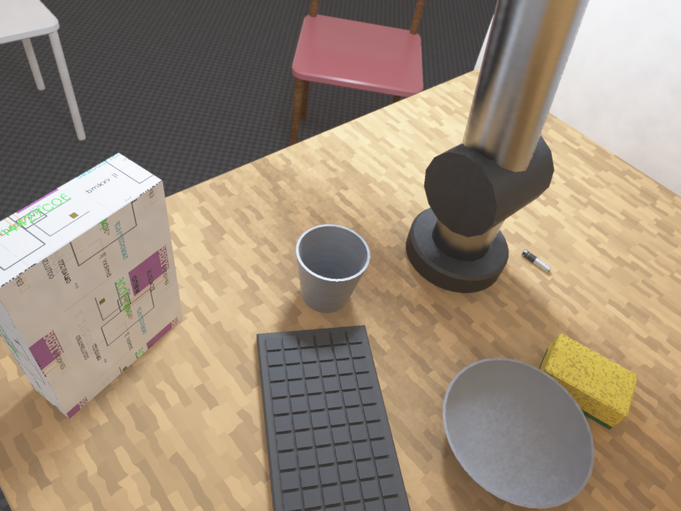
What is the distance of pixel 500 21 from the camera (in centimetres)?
51.2

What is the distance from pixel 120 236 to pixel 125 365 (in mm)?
184

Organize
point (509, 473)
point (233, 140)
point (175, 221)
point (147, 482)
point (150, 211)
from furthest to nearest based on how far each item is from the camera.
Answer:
1. point (233, 140)
2. point (175, 221)
3. point (509, 473)
4. point (147, 482)
5. point (150, 211)

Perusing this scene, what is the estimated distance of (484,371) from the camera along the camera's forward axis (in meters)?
0.615

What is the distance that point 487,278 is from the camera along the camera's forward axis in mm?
701

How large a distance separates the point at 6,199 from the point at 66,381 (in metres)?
1.610

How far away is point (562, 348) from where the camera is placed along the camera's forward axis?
63.6 centimetres

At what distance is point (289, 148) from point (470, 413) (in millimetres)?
491

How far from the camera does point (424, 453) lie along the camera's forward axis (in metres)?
0.570

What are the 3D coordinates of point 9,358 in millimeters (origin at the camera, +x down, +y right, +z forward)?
(109, -353, 574)

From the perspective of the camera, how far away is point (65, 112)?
84.84 inches

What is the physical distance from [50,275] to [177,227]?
31.4 centimetres

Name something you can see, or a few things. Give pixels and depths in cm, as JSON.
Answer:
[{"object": "cup", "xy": [331, 262], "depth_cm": 68.9}, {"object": "battery", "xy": [536, 261], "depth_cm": 76.5}]

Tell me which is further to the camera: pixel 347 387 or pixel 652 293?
pixel 652 293

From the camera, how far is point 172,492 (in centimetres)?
51.1

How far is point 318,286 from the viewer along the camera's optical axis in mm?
614

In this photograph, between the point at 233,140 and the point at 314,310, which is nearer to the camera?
the point at 314,310

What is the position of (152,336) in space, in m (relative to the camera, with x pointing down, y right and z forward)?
(0.089, -0.208, 0.595)
